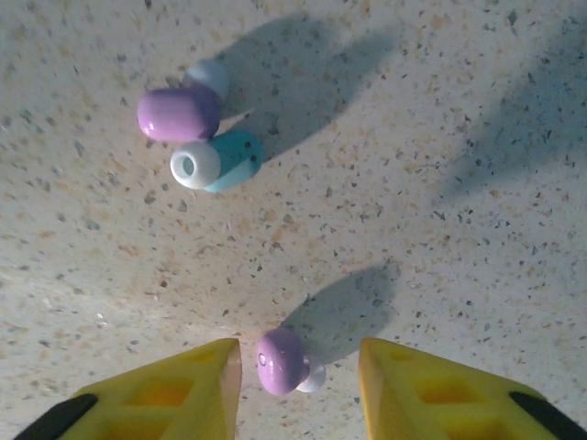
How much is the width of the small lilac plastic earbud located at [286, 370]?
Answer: 1.7 cm.
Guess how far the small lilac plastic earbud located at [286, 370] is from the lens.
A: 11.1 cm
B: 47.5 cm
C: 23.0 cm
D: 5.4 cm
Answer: A
